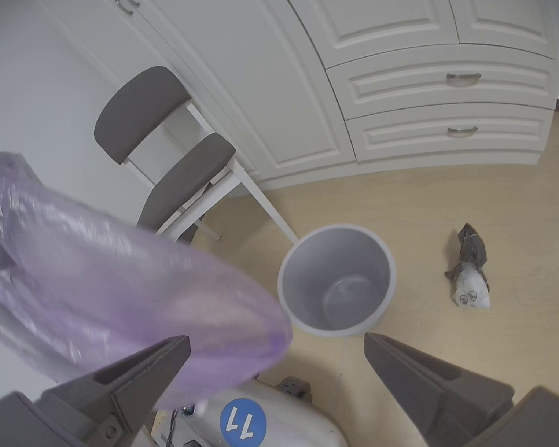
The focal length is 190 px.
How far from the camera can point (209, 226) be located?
1147 mm

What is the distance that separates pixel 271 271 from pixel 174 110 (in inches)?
28.26

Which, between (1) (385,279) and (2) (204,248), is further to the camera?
(2) (204,248)

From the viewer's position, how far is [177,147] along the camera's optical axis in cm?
88.7

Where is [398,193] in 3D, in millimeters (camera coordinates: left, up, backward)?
(-438, 117, -641)

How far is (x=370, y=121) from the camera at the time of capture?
0.572 m

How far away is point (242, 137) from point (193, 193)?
449 millimetres

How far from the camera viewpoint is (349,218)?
685 millimetres

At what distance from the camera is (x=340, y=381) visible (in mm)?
382

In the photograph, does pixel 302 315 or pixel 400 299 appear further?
pixel 400 299

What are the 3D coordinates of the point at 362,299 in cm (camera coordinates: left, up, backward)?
(-24.0, -21.2, -49.2)

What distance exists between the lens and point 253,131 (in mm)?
734

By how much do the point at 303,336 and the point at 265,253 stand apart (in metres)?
0.372

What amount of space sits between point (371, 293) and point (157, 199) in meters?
0.697

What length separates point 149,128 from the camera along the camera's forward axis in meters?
0.586

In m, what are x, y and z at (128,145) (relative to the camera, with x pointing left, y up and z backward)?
(0.566, 0.309, -0.576)

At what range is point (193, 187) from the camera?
1.408 feet

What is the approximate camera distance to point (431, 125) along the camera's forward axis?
496mm

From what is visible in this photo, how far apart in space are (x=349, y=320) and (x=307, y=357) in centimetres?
16.1

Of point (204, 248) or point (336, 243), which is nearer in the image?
point (336, 243)

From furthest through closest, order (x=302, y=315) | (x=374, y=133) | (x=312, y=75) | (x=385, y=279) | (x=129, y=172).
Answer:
(x=129, y=172) → (x=374, y=133) → (x=312, y=75) → (x=302, y=315) → (x=385, y=279)

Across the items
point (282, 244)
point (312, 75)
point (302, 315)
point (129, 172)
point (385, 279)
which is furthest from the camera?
point (129, 172)

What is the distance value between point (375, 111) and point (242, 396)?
32.38 inches
